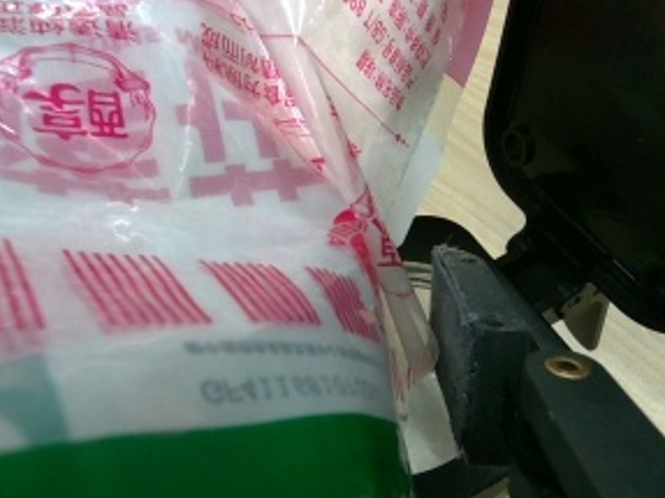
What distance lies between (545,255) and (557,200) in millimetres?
15

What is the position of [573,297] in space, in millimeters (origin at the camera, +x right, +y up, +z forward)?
(58, -12, 118)

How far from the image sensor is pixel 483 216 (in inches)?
9.55

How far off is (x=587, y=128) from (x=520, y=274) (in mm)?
40

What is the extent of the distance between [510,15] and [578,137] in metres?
0.03

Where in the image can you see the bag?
(119, 246)

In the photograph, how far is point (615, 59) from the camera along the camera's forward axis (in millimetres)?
93

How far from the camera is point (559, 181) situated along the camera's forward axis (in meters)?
0.12

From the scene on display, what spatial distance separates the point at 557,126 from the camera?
0.11 metres

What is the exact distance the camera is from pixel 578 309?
4.86 inches

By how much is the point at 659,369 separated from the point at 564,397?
0.495 ft

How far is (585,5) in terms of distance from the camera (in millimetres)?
96

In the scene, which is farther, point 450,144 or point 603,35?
point 450,144

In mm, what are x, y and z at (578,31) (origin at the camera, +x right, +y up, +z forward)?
(50, 44, 99)

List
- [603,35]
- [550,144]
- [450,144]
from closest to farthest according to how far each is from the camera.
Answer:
[603,35]
[550,144]
[450,144]

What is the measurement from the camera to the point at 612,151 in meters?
0.10

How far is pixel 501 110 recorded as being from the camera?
12.7 cm
